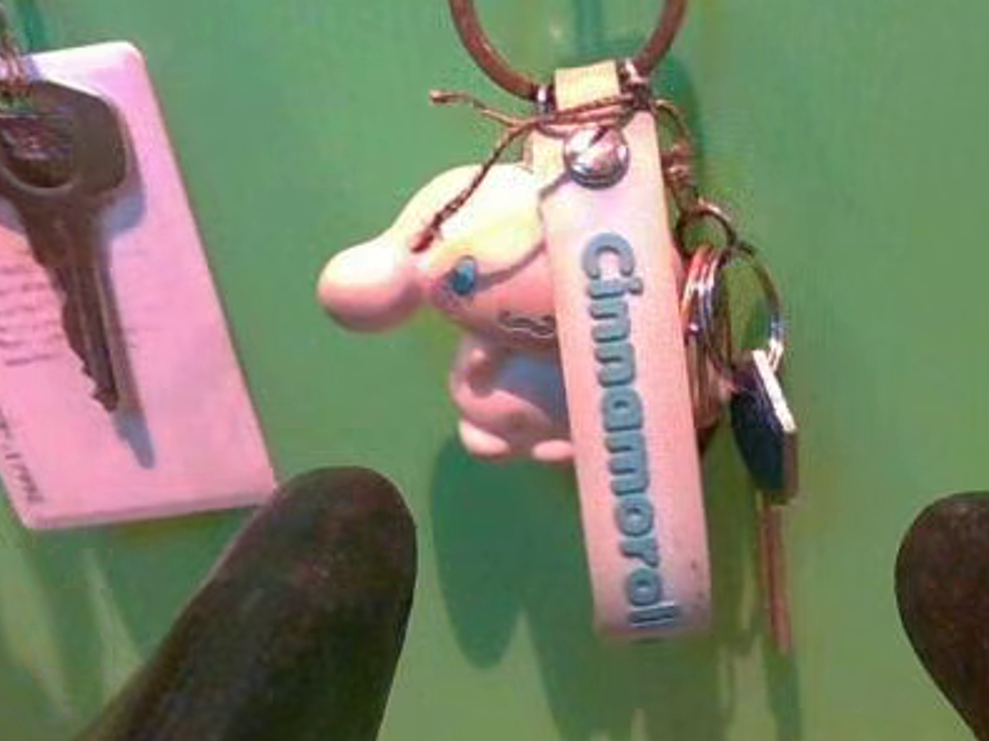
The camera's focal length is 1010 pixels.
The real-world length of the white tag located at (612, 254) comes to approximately 4.6 cm.
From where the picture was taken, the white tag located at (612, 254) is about 10.2 cm away.
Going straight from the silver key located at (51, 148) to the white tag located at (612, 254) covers 9.1 cm.
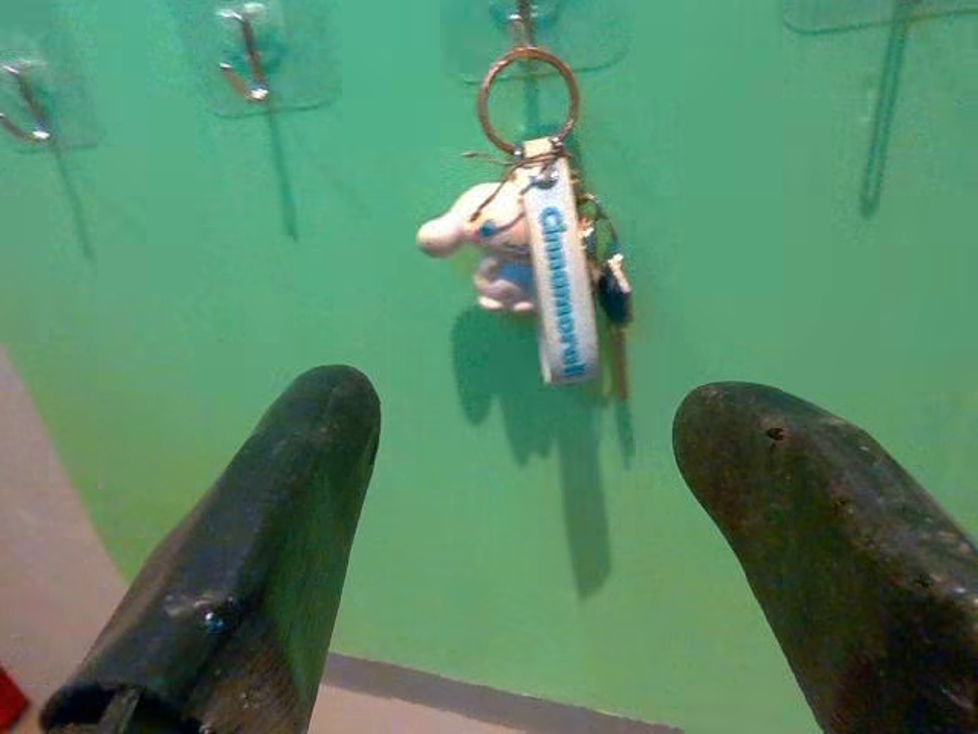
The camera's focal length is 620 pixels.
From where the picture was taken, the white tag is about 15.5 cm away.
